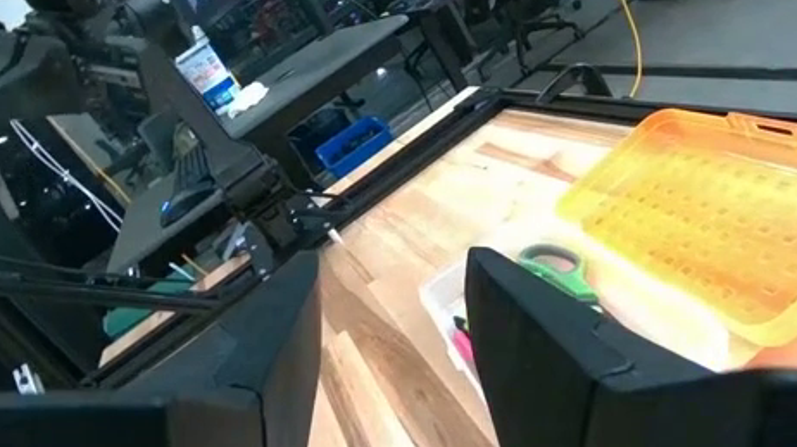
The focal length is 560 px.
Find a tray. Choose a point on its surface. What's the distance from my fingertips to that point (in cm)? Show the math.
Where the fingertips would meet: pixel (393, 269), depth ≈ 10.9 cm
Tray: pixel (728, 199), depth ≈ 39.6 cm
Ahead = object depth - fingertip depth = 39.6 - 10.9 = 28.7 cm
Right of the fingertips ≈ 26.8 cm
Down from the fingertips ≈ 0.0 cm
Straight-line distance = √(ahead² + right² + down²) = √(28.7² + 26.8² + 0.0²) = 39.3 cm
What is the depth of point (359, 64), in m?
1.112
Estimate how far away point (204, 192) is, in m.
1.098
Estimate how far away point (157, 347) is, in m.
0.759
